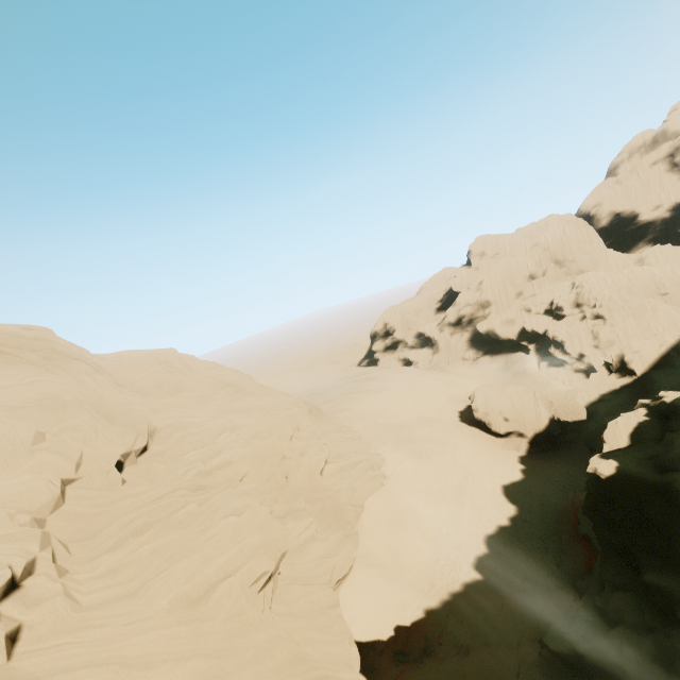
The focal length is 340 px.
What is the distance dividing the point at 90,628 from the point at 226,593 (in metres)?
4.00

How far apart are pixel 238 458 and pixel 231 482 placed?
1.93 metres

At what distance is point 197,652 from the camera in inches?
383

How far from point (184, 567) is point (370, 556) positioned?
53.1 feet

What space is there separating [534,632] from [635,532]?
8478mm

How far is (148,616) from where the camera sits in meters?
10.2

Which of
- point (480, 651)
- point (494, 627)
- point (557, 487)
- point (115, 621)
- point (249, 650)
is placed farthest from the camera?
point (557, 487)

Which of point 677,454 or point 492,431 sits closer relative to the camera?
point 677,454

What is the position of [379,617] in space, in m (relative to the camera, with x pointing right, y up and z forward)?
(2.33, -16.28, 19.92)

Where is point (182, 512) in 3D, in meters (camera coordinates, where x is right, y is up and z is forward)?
(-6.94, -7.59, 14.95)

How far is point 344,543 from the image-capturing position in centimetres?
2202

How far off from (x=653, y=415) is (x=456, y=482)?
18704 millimetres

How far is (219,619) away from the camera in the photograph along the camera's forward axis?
11336mm

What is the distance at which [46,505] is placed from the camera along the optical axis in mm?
13211

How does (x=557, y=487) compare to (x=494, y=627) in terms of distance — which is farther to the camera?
(x=557, y=487)

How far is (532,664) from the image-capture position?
653 inches

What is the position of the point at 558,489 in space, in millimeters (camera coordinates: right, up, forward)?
(20038, -13700, 31203)

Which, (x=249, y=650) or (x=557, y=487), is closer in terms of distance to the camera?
(x=249, y=650)

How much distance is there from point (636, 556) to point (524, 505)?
15.7 meters

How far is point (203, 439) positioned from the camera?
22609mm

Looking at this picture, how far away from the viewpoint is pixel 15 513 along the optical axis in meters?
11.7

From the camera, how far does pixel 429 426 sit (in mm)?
44000

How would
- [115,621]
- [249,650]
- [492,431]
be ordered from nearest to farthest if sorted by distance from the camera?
[115,621] < [249,650] < [492,431]
